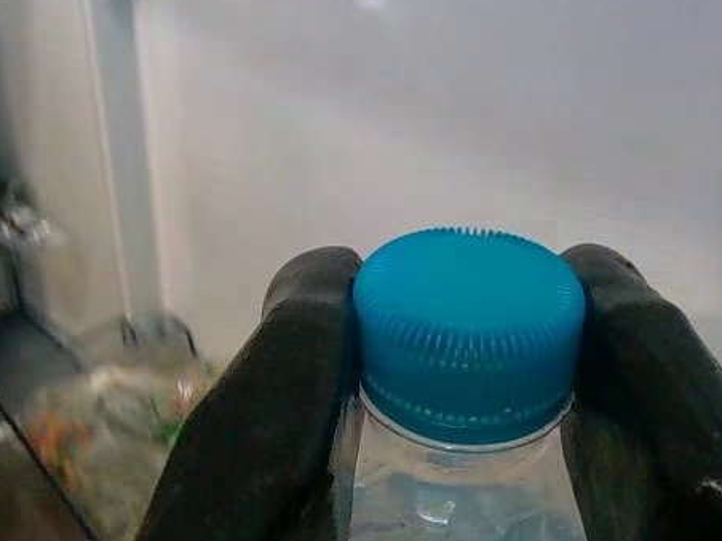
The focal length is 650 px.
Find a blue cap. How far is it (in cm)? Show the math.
Pixel: (470, 313)
Opposite edges: (361, 328), (578, 347)
Size in pixels = sqrt((578 - 361)^2 + (347 - 328)^2) = 218 px
Real size ≈ 2.5 cm
Distance = focal length * real size / size in pixels = 650 * 2.5 / 218 = 7.5 cm
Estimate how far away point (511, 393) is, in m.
0.073
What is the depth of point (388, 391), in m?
0.076
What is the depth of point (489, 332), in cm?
7.2
